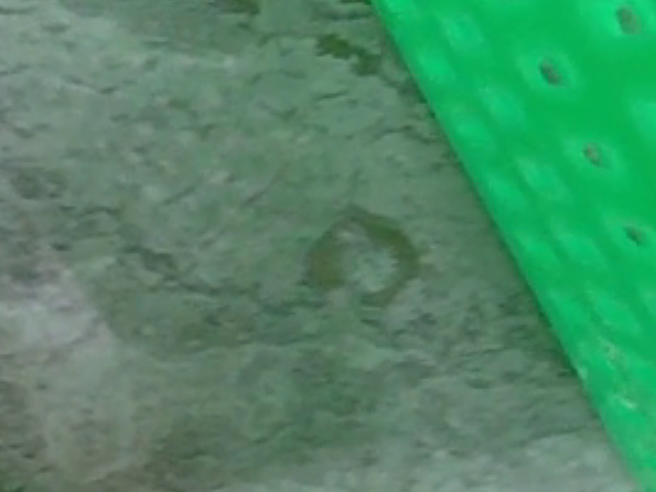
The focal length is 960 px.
The photo places the spot at 433,121 at a depth of 12 centimetres.
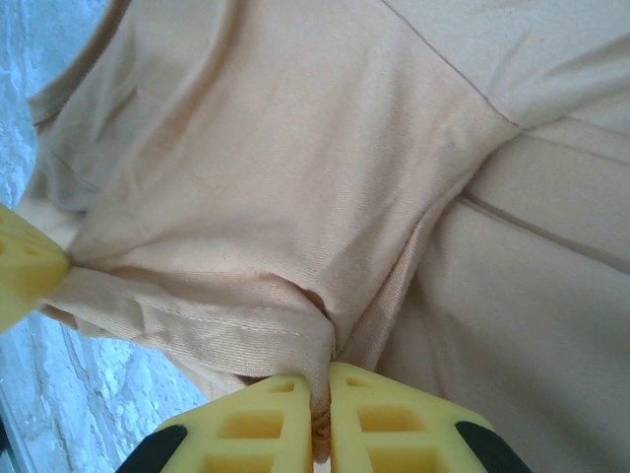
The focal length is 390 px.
The photo places the spot at 305,401 at a depth of 7 centimetres.
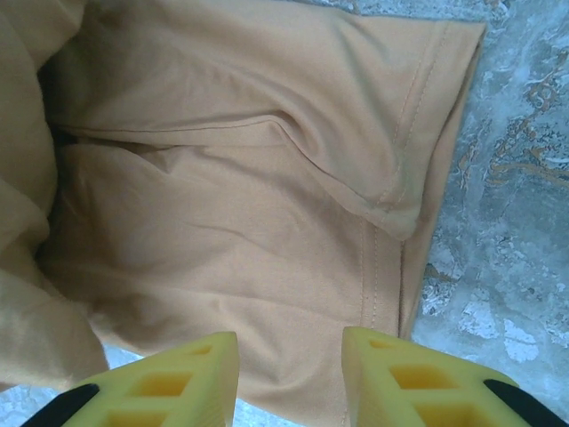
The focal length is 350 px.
The photo places the spot at 431,44 at a depth of 16 centimetres.
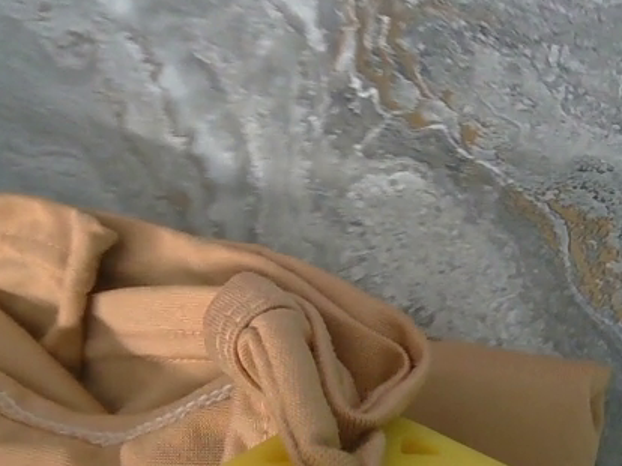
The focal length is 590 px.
The photo places the spot at 280,151 at a depth of 18 centimetres.
